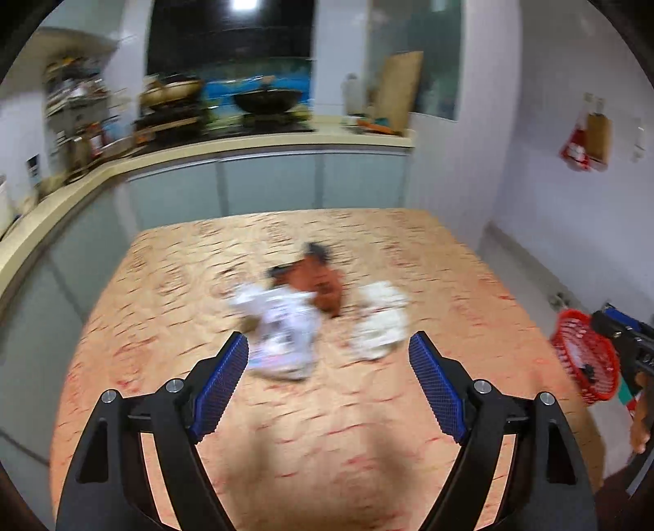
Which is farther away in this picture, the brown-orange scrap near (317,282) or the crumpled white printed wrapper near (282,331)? The brown-orange scrap is more distant.
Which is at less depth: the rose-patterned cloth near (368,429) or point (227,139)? The rose-patterned cloth near (368,429) is nearer the lens.
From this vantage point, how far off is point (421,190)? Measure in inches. Estimated at 36.1 inches.
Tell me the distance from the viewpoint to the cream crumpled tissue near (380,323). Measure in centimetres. Around 24.7 centimetres.
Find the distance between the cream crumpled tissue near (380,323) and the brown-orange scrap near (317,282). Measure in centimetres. Around 8.1 centimetres.
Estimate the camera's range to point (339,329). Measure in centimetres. Its depth is about 27.4 centimetres.
